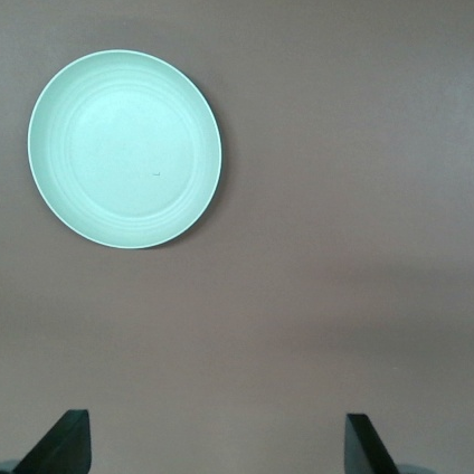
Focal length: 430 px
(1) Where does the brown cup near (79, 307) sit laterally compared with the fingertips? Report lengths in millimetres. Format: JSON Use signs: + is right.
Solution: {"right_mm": null}
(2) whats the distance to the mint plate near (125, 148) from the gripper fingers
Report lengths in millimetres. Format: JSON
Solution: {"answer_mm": 437}
